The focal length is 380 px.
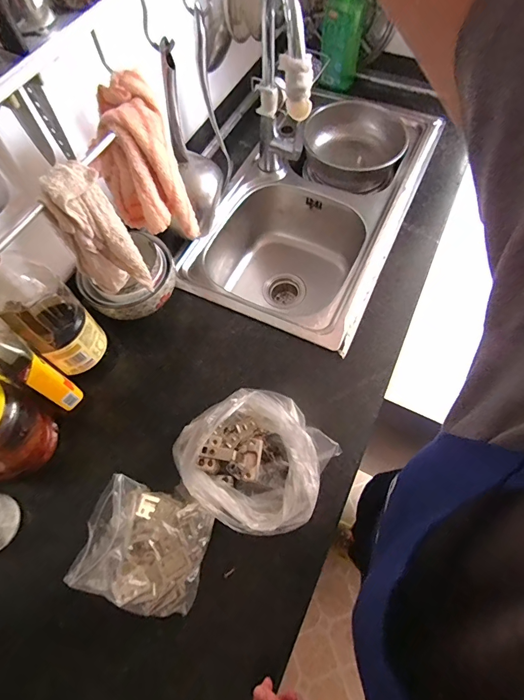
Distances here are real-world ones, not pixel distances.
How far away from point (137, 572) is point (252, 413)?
26.5cm

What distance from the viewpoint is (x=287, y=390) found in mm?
659

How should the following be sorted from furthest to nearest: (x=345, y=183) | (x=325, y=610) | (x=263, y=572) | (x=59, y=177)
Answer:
(x=325, y=610), (x=345, y=183), (x=263, y=572), (x=59, y=177)

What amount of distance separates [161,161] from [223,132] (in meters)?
0.603

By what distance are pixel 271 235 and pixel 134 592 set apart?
0.836 m

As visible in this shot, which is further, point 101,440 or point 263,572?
point 101,440

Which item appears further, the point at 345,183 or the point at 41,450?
the point at 345,183

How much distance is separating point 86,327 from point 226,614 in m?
0.479

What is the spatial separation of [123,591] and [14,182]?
567 millimetres

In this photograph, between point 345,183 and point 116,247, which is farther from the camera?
point 345,183

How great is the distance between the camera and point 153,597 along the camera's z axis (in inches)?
19.69

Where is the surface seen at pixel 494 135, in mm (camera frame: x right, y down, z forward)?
(100, -92, 163)

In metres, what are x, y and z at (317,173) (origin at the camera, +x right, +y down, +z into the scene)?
(0.141, -0.445, 0.956)

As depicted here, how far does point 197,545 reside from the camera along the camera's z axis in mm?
536

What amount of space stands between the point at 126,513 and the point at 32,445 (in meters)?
0.188

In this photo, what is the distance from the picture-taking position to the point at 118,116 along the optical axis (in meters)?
0.449

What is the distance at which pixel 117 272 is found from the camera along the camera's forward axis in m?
0.591

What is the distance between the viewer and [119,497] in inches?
20.41

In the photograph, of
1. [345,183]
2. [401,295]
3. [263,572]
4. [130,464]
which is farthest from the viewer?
[345,183]

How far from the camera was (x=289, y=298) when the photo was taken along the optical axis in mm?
1028

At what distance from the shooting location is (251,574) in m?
0.561

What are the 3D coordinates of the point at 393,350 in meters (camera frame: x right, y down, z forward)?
(0.244, 0.000, 0.704)

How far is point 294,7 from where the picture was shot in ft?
1.643
